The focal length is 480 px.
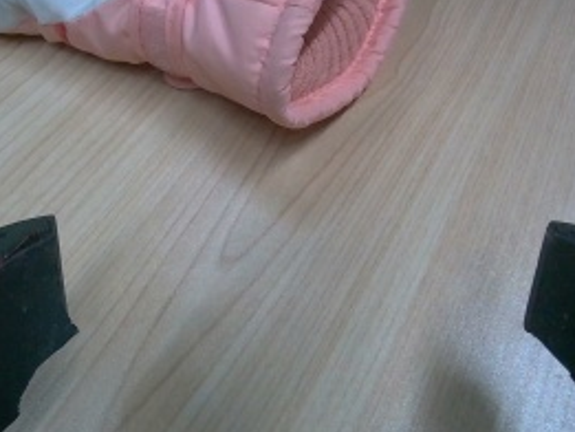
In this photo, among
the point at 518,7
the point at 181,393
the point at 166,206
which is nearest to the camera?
the point at 181,393

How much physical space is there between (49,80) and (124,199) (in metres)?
0.069

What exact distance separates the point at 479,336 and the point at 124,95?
0.135 metres

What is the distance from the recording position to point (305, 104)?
14.3 centimetres

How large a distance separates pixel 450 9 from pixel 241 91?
0.336ft

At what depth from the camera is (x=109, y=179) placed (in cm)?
14.4

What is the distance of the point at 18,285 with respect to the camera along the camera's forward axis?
0.074 meters

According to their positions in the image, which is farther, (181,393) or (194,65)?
(194,65)

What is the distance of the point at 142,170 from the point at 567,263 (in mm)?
113

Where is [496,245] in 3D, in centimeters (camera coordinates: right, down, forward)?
(5.4, 0.8, 12.9)

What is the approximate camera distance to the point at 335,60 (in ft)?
0.506

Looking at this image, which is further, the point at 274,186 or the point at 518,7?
the point at 518,7

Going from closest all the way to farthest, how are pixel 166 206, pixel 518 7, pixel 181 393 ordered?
pixel 181 393, pixel 166 206, pixel 518 7

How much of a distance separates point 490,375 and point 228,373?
0.059 meters

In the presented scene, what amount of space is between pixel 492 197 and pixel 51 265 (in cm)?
11.4

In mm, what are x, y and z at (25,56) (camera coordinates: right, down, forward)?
(-104, -63, 181)

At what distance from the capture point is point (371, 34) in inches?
6.38

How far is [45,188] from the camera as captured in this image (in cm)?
14.3

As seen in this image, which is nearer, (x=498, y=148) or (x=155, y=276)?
(x=155, y=276)

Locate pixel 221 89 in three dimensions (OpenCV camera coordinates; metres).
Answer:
(-0.020, -0.038, 0.143)

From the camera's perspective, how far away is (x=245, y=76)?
5.15 inches

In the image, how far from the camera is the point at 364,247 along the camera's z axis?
0.129 metres

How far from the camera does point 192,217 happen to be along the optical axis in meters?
0.136
